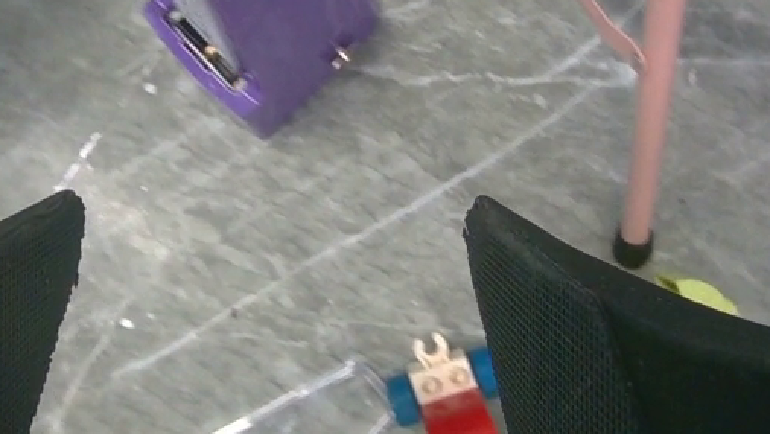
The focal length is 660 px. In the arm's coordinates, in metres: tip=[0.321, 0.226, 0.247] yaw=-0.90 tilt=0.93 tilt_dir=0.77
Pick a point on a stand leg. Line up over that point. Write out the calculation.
Stand leg: pixel (653, 89)
Going straight down, the gripper lands at: (342, 176)
Error right in the picture ≈ 0.129 m
Error up in the picture ≈ 0.038 m
Picture right, in the arm's axes = (cos(yaw), sin(yaw)) = (cos(-0.90), sin(-0.90)) = (0.622, -0.783)
Picture up, in the arm's axes = (-sin(yaw), cos(yaw)) = (0.783, 0.622)
Move = error right · picture right + error up · picture up = 0.129 · (0.622, -0.783) + 0.038 · (0.783, 0.622) = (0.110, -0.077) m
Target = tip + move = (0.321, 0.226) + (0.110, -0.077) = (0.431, 0.149) m
Distance to move = √(0.110² + (-0.077)²) = 0.134 m
Already lined up (within 0.02 m)? 0.134 ≥ 0.02, so no
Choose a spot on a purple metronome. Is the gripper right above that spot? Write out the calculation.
Purple metronome: pixel (259, 8)
Going straight down, the gripper lands at: (342, 176)
Error right in the picture ≈ -0.023 m
Error up in the picture ≈ 0.068 m
Picture right, in the arm's axes = (cos(yaw), sin(yaw)) = (cos(-0.90), sin(-0.90)) = (0.622, -0.783)
Picture up, in the arm's axes = (-sin(yaw), cos(yaw)) = (0.783, 0.622)
Move = error right · picture right + error up · picture up = -0.023 · (0.622, -0.783) + 0.068 · (0.783, 0.622) = (0.039, 0.060) m
Target = tip + move = (0.321, 0.226) + (0.039, 0.060) = (0.360, 0.286) m
Distance to move = √(0.039² + 0.060²) = 0.072 m
Lined up (within 0.02 m)? 0.072 ≥ 0.02, so no
